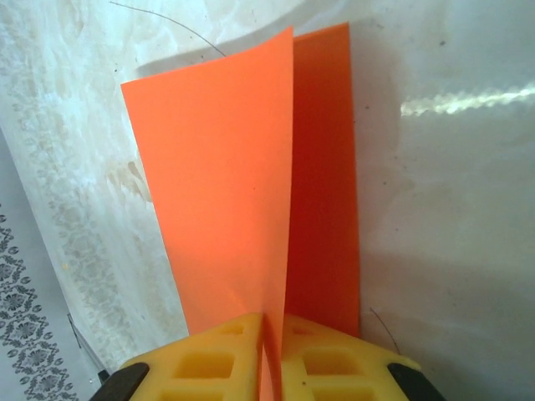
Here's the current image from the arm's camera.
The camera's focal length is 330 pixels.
You're looking through the wrist camera. How would you move to aim straight at the orange sheet at (x=216, y=124) (inches)? Digits only. Count left and up as positive.
Answer: +0.6, +2.0
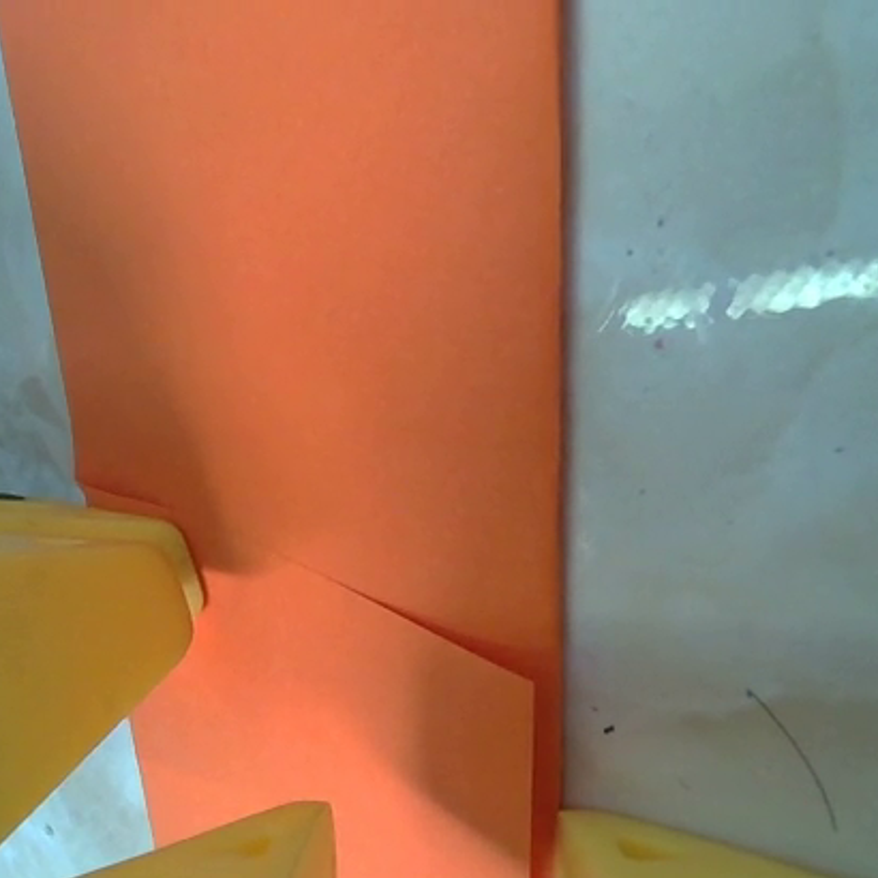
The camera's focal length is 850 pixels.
You're looking through the wrist camera. How would you move to aim straight at the orange sheet at (x=298, y=213) (inches)? Digits only. Positive means left and up.
Answer: +0.6, +2.5
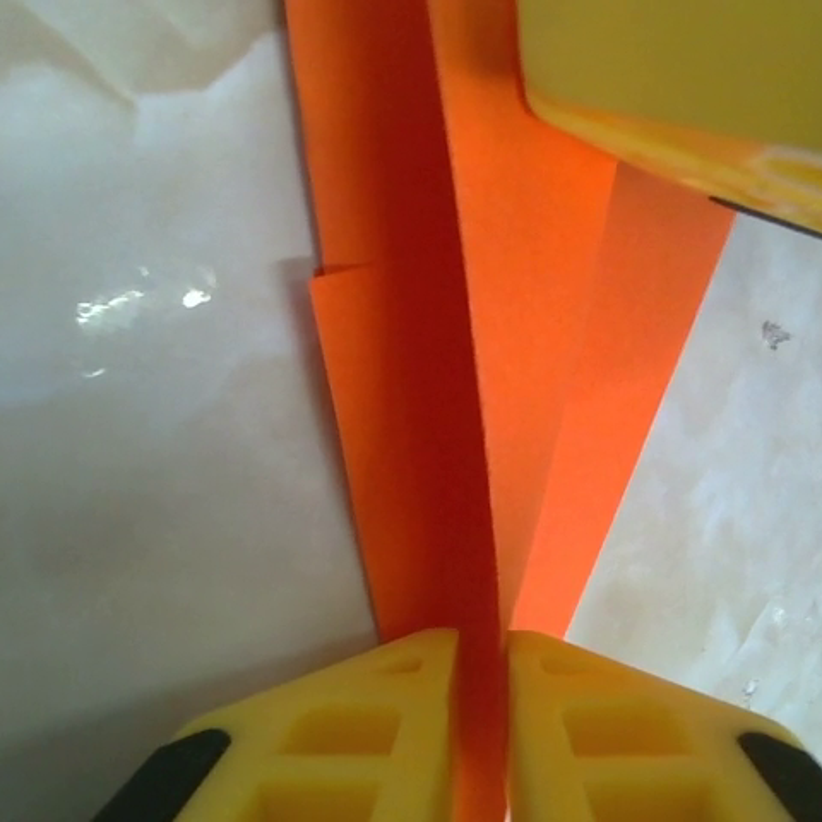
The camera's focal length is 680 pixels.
You're looking through the wrist camera. How would you move to aim straight at the orange sheet at (x=502, y=333) (inches)? Digits only. Use signs: + is left and up.
Answer: -0.1, +1.8
